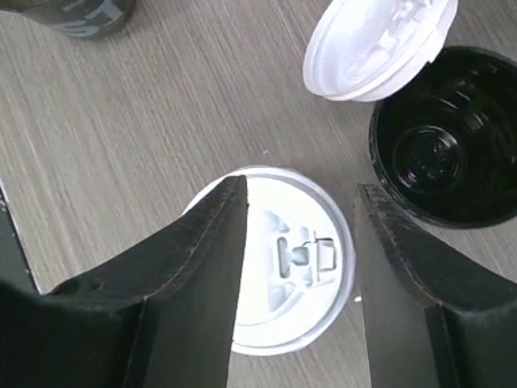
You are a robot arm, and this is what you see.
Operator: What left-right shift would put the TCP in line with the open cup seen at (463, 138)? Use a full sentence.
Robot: The arm's lateral step to align the jaws with the open cup seen at (463, 138) is 100 millimeters to the right.
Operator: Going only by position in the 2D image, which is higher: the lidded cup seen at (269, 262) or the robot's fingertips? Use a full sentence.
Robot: The robot's fingertips are higher in the 2D image.
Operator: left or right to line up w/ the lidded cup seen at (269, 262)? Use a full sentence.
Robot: The lidded cup seen at (269, 262) lies to the gripper's left.
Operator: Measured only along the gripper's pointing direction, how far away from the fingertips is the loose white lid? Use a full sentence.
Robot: The forward distance from the fingertips along the gripper's axis to the loose white lid is 120 millimeters.
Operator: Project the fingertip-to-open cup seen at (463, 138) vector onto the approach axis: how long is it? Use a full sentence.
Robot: Depth-wise, along the approach, the open cup seen at (463, 138) lies in front of the fingers by 127 millimeters.
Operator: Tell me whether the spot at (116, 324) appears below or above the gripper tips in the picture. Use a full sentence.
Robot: In the picture, the spot at (116, 324) is below the gripper tips.
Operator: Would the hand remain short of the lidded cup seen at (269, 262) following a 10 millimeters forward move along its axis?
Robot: Yes.
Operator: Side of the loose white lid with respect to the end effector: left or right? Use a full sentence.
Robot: The loose white lid lies to the gripper's right.
